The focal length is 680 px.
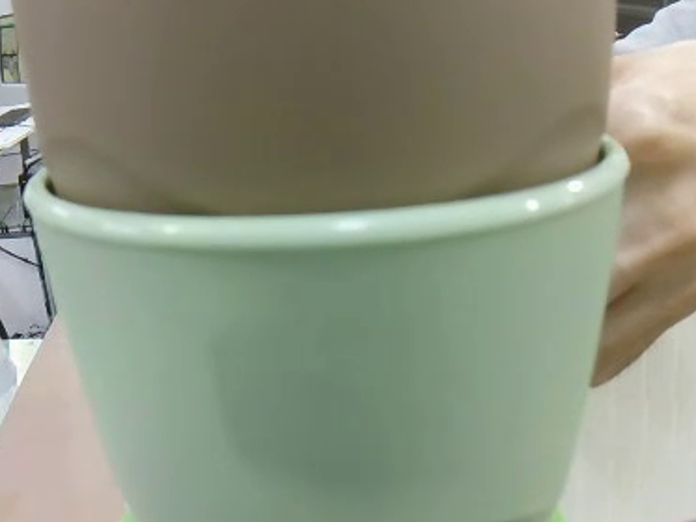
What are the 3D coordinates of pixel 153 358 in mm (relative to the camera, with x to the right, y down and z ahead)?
(-21, 10, 69)

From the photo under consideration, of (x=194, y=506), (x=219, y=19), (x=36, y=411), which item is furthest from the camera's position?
(x=36, y=411)

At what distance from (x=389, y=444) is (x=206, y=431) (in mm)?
20

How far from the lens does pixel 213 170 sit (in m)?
0.062

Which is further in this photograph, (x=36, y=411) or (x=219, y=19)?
(x=36, y=411)

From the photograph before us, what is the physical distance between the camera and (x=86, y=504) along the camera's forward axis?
42.1cm

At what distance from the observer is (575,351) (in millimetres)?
78

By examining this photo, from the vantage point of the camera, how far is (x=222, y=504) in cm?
7.5

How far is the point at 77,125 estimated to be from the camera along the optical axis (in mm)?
64

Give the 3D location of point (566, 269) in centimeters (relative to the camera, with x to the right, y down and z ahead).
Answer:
(2.4, 0.1, 7.0)

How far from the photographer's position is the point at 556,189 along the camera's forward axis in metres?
0.067

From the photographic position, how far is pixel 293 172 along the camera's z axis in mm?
61

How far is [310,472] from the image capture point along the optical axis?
7.1cm

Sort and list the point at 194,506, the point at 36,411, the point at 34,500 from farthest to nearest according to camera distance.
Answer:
the point at 36,411
the point at 34,500
the point at 194,506

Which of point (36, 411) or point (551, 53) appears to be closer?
point (551, 53)

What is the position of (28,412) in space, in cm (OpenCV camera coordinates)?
(-27.4, 13.2, 52.1)

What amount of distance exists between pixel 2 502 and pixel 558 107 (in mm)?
481

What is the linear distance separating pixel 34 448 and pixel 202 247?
0.499m

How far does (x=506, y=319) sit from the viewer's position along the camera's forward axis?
68 millimetres

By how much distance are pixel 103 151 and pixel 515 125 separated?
1.63 inches

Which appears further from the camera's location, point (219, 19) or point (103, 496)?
point (103, 496)
